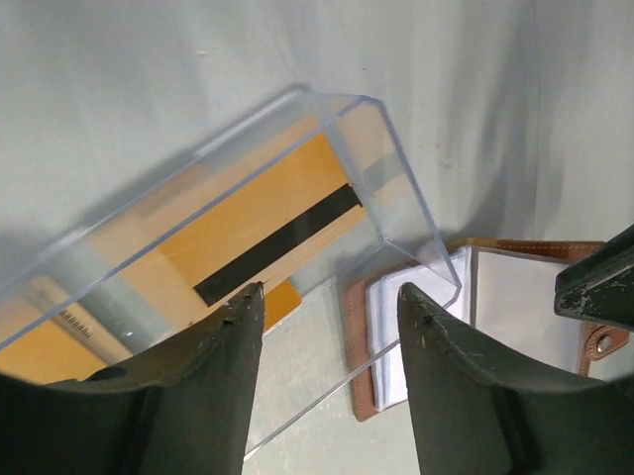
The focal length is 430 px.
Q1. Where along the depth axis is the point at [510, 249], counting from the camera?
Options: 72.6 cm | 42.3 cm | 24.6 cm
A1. 24.6 cm

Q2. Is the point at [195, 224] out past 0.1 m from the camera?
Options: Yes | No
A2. Yes

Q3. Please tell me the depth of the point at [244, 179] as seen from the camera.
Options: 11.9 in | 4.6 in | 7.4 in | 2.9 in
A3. 7.4 in

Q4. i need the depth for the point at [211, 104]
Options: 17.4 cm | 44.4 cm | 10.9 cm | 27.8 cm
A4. 17.4 cm

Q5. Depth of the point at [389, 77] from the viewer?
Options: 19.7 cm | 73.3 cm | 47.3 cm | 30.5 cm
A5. 19.7 cm

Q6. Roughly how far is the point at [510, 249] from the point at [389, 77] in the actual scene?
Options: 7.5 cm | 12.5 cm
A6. 12.5 cm

